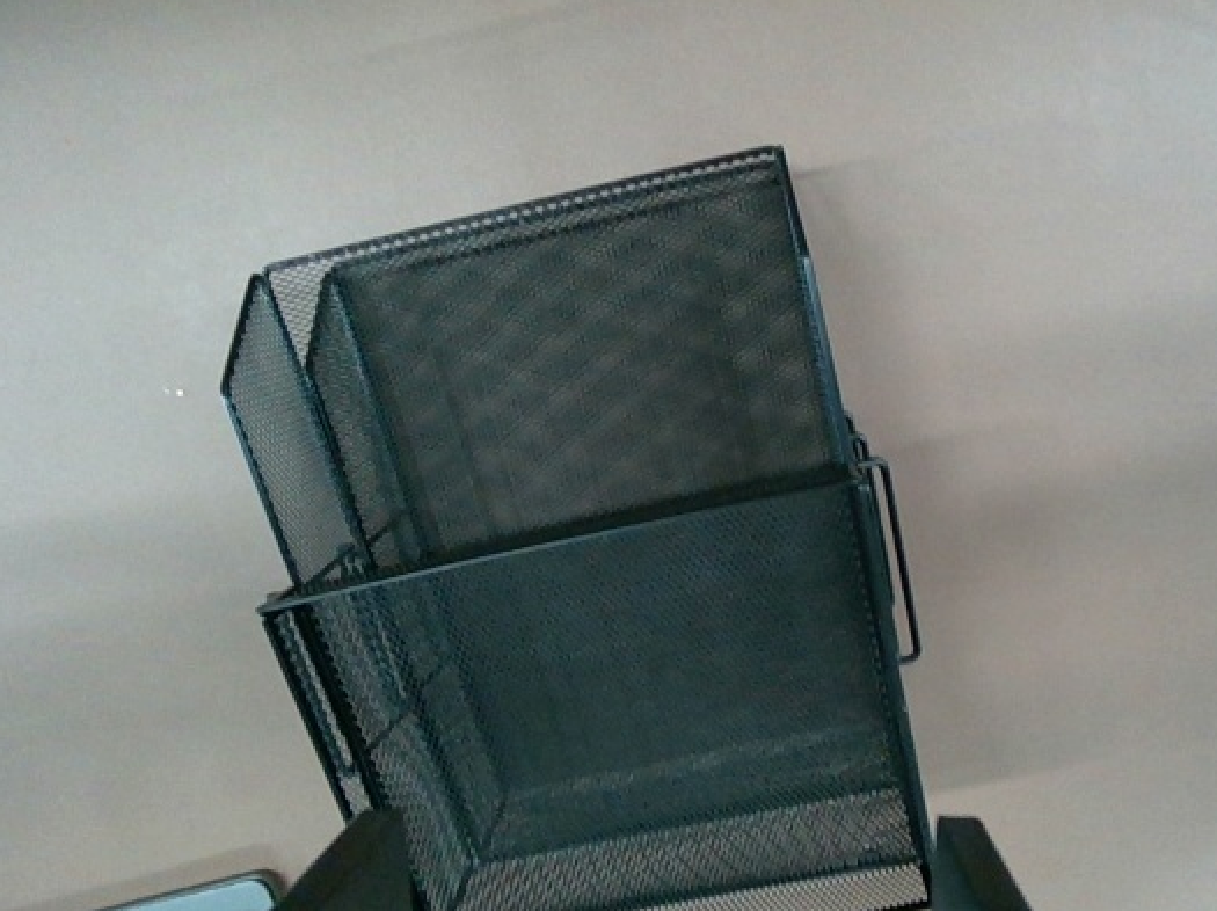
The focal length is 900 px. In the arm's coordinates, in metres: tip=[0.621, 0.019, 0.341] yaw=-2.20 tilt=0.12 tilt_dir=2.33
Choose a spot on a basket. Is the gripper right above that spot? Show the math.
Basket: pixel (576, 494)
Spot straight below the gripper: (725, 477)
Offset right in the picture ≈ -0.083 m
Offset up in the picture ≈ -0.008 m
Picture right, in the arm's axes = (cos(yaw), sin(yaw)) = (cos(-2.20), sin(-2.20)) = (-0.589, -0.808)
Picture up, in the arm's axes = (-sin(yaw), cos(yaw)) = (0.808, -0.589)
Move = offset right * picture right + offset up * picture up = -0.083 * (-0.589, -0.808) + (-0.008) * (0.808, -0.589) = (0.042, 0.072) m
Goal = tip + move = (0.621, 0.019) + (0.042, 0.072) = (0.663, 0.091) m
Length of the move = sqrt(0.042^2 + 0.072^2) = 0.083 m
Lined up (within 0.02 m)? 0.083 >= 0.02, so no
